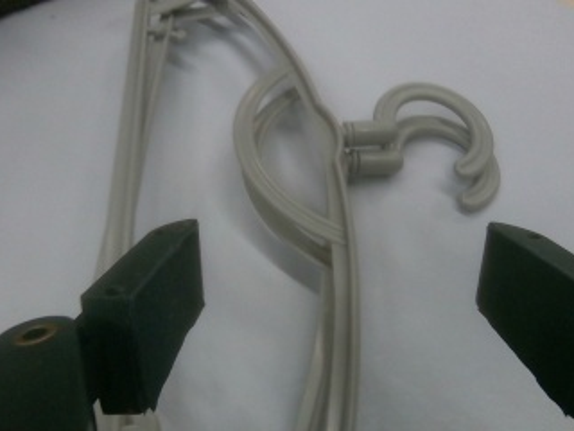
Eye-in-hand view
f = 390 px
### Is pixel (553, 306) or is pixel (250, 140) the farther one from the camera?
pixel (250, 140)

